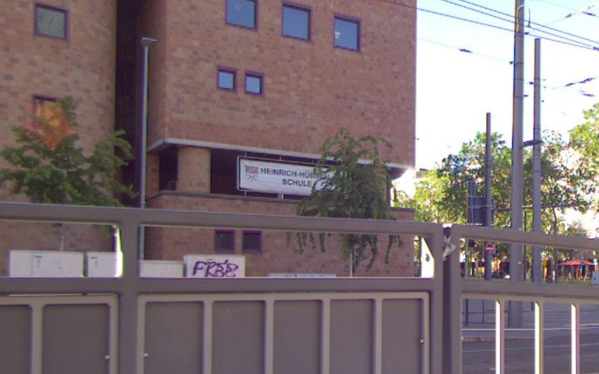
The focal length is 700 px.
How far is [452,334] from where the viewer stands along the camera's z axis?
43.7 feet

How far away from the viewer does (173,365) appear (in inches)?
391

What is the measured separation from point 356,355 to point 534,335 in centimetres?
477

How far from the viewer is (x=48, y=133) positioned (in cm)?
2267

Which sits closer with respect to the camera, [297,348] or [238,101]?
[297,348]

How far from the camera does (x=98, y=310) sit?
44.4 feet

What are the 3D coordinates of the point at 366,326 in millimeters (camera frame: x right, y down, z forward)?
(1260, 2528, 13121)

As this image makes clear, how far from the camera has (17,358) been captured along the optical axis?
10440 mm

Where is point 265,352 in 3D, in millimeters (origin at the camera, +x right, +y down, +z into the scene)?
(-522, 2531, 11255)

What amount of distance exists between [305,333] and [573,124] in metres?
63.7

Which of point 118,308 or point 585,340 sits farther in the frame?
point 118,308

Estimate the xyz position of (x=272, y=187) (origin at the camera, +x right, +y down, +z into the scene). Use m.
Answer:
(-1.08, 0.02, 32.07)

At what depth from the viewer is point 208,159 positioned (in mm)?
36190

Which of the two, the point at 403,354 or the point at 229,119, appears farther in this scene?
the point at 229,119

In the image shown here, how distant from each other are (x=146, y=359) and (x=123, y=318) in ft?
10.7

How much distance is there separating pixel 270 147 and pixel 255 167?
108 cm

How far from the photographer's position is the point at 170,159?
36564 millimetres

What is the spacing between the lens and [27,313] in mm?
13109

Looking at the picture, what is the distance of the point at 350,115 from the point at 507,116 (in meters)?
16.2

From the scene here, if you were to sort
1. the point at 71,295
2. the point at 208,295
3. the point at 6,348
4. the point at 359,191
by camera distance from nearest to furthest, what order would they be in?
the point at 6,348, the point at 71,295, the point at 208,295, the point at 359,191

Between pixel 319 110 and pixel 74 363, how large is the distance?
79.0 feet

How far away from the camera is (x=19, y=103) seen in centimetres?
2825

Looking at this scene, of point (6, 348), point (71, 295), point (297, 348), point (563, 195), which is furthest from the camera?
point (563, 195)
